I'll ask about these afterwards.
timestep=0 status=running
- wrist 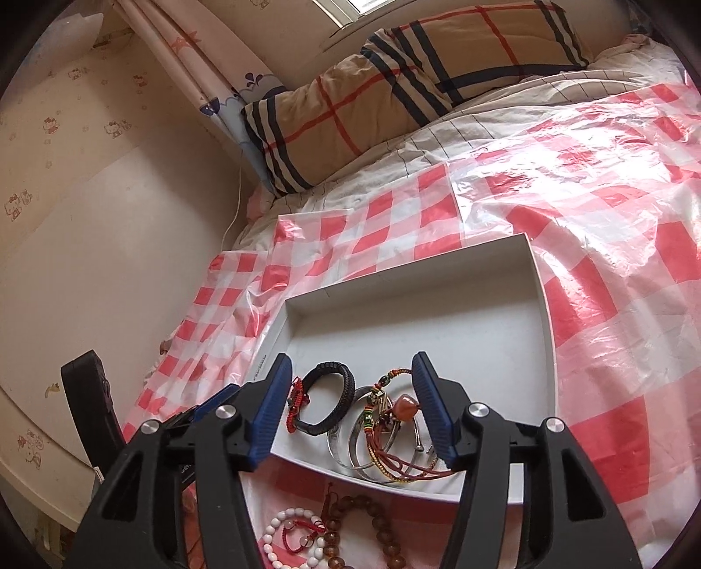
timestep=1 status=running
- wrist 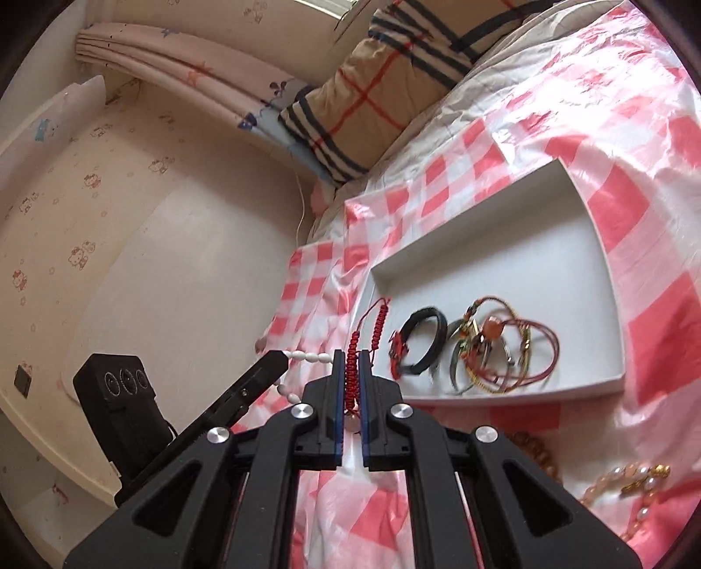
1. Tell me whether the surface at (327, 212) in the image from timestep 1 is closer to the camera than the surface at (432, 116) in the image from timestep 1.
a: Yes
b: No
b
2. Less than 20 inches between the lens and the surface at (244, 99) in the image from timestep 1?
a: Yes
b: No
b
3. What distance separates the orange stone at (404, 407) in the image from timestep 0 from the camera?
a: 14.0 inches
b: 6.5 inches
b
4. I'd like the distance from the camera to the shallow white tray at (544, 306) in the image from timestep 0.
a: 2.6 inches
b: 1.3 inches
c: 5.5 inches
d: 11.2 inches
c
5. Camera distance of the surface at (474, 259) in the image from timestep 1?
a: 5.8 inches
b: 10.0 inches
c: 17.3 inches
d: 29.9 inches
b
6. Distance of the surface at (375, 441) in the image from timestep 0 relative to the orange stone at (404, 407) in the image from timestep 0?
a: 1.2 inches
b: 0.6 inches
a
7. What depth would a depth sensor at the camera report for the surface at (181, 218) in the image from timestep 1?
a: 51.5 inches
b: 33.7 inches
b
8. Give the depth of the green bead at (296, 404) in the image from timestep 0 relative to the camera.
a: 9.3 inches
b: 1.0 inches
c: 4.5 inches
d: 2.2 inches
a
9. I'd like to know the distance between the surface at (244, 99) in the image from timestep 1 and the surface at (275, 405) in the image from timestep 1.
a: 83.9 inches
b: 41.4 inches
b
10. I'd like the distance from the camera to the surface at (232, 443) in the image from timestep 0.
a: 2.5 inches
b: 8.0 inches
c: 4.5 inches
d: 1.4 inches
a
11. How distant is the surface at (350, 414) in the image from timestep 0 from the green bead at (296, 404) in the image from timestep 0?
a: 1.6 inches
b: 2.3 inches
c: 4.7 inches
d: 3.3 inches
b
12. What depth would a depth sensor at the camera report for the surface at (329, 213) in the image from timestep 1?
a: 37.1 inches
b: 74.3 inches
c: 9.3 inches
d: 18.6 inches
a
